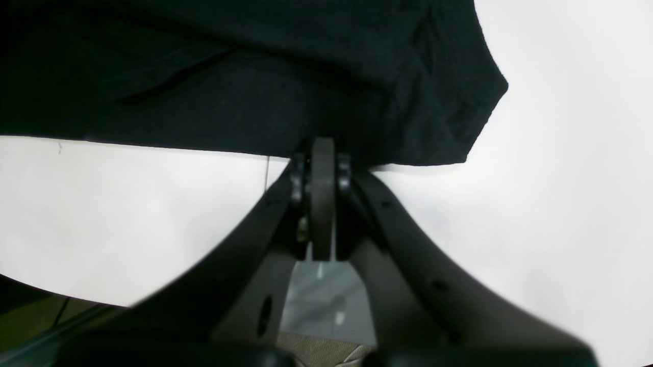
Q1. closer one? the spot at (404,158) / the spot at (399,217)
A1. the spot at (399,217)

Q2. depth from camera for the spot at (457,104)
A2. 7.0 in

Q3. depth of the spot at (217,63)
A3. 7.0 in

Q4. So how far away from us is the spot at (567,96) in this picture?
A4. 7.0 in

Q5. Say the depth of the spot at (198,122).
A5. 7.2 in

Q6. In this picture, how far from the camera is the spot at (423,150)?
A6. 6.9 in

